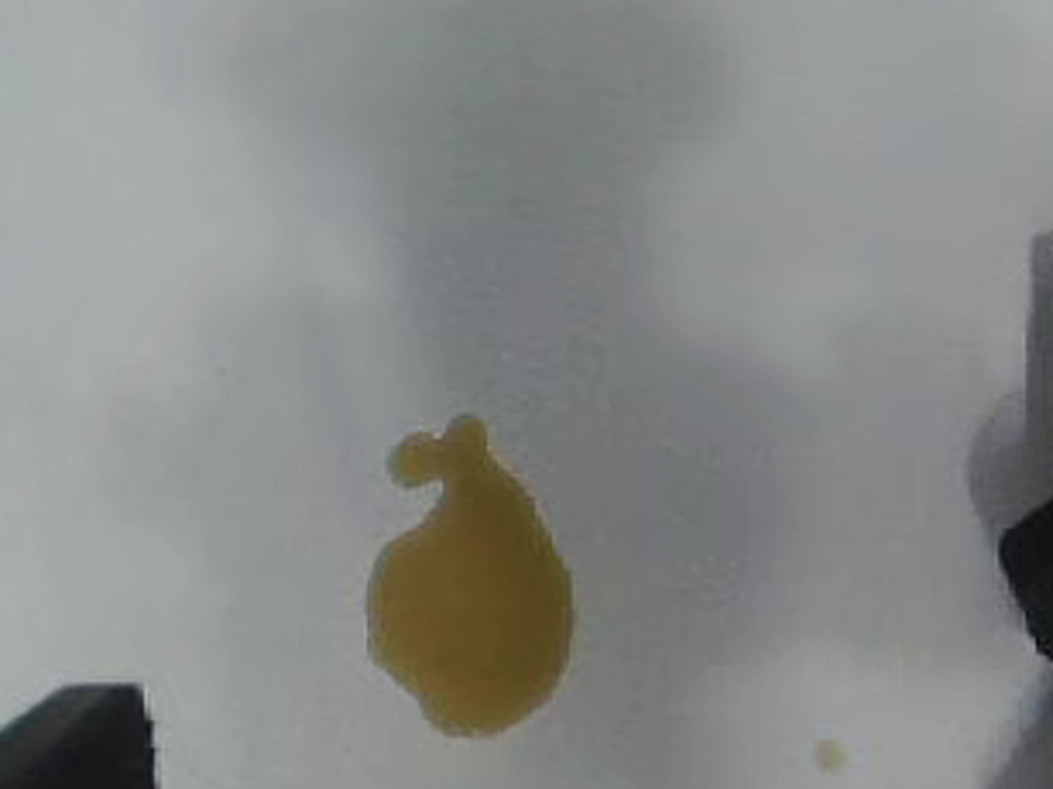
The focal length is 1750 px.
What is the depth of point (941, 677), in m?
0.295
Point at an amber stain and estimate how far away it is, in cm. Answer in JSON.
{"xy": [471, 595], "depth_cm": 32.7}
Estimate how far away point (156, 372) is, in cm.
35.6
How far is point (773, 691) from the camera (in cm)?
30.5
